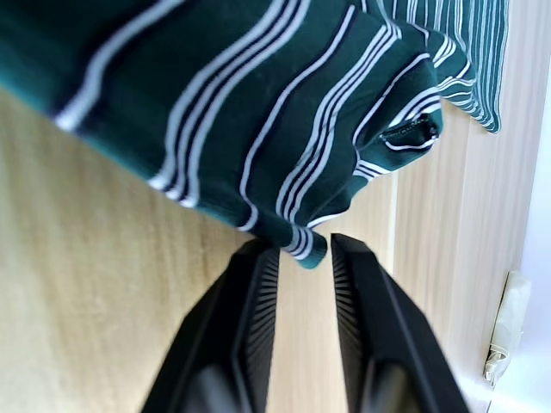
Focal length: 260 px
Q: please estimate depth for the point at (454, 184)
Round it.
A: 10 inches
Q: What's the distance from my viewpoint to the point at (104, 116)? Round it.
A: 3 inches
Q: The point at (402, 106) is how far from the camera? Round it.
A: 5 inches
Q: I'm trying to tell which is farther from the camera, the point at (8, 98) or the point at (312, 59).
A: The point at (312, 59)
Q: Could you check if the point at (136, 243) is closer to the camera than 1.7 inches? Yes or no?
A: No
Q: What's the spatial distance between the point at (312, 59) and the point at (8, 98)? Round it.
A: 4 inches
